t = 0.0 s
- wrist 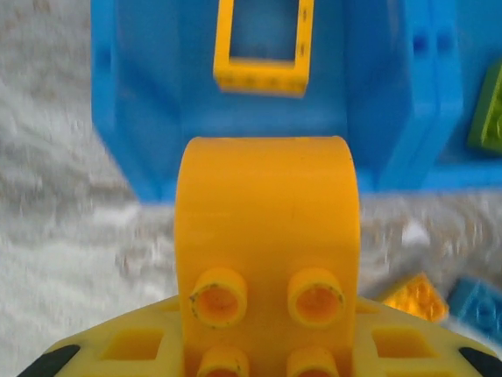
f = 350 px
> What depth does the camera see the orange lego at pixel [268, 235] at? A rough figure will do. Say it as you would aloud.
Fifty-nine millimetres
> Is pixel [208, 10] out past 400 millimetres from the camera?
No
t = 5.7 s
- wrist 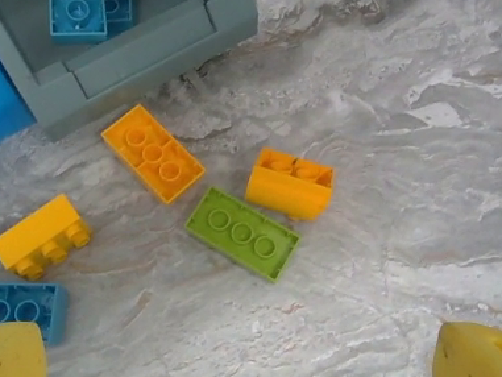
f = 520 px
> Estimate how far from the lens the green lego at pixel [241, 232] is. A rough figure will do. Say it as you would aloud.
Three hundred fourteen millimetres
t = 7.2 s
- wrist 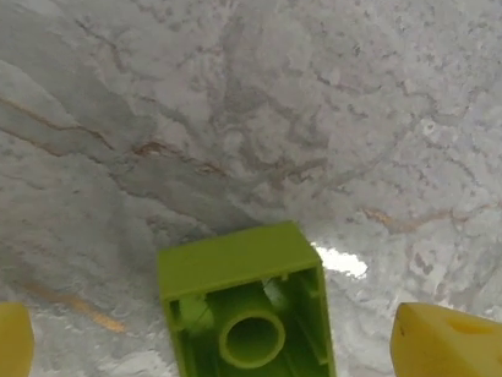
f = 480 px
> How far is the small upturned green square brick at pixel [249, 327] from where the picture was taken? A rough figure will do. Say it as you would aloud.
One hundred seven millimetres
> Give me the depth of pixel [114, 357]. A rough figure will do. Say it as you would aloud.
One hundred eighteen millimetres
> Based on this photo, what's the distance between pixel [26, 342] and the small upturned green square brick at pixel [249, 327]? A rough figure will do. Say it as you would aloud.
Forty-five millimetres
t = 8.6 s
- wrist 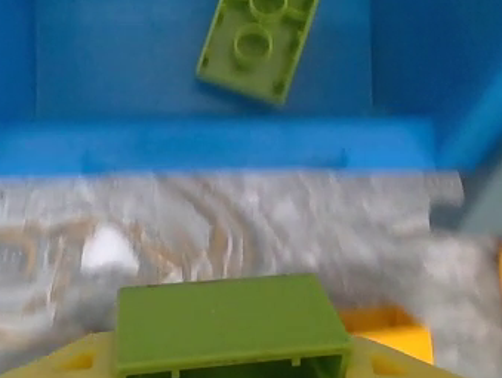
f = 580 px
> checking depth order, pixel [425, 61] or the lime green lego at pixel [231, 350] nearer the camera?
The lime green lego at pixel [231, 350]
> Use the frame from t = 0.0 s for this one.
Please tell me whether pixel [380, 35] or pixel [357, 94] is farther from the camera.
Pixel [357, 94]
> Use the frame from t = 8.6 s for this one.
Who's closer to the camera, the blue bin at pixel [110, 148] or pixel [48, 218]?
The blue bin at pixel [110, 148]
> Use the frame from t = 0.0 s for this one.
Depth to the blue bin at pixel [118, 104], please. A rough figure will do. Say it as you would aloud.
One hundred fifty-eight millimetres
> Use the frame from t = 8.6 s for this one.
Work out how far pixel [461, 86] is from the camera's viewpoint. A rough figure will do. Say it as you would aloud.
One hundred fifty-nine millimetres
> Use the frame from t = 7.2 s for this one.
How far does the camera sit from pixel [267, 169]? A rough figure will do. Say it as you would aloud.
One hundred eleven millimetres
